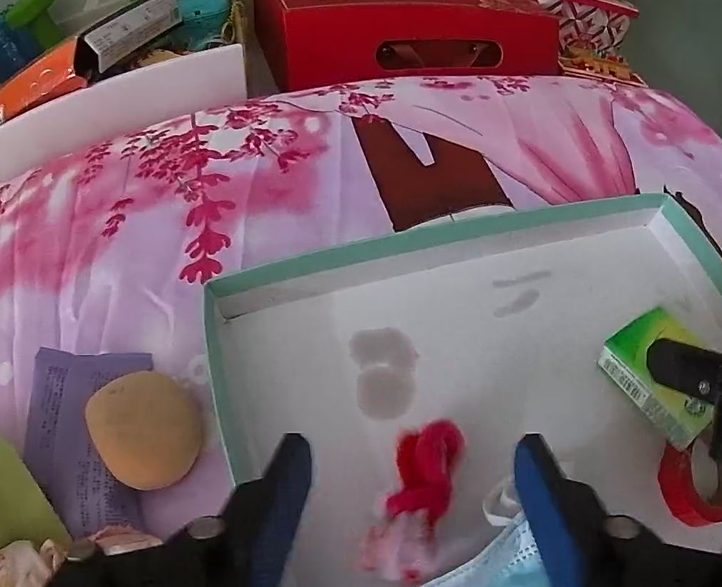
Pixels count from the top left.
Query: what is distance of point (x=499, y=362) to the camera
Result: 0.198 m
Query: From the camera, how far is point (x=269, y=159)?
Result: 0.277 m
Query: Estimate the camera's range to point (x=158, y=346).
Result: 0.200 m
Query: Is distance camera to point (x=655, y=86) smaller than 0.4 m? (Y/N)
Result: N
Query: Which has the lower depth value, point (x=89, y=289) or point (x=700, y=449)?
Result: Point (x=700, y=449)
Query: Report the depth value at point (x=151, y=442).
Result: 0.153 m
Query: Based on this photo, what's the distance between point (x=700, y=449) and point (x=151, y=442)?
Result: 0.260 m
